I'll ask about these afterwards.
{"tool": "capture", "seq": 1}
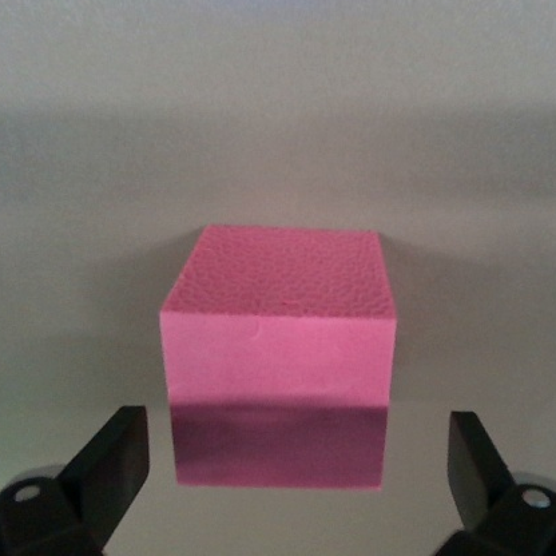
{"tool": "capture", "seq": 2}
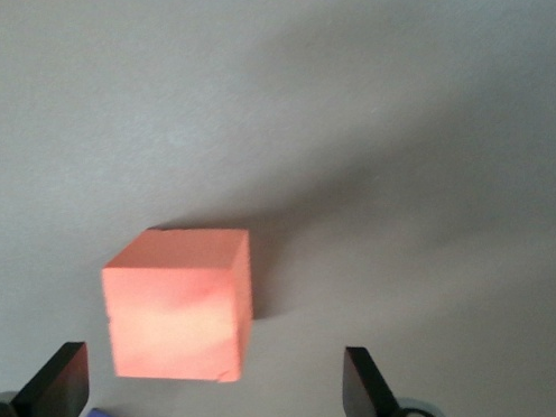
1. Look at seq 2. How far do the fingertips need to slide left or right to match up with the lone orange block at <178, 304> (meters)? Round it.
left: 0.02 m
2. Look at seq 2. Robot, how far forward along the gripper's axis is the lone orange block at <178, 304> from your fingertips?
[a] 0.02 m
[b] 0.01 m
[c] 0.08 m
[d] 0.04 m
[d]
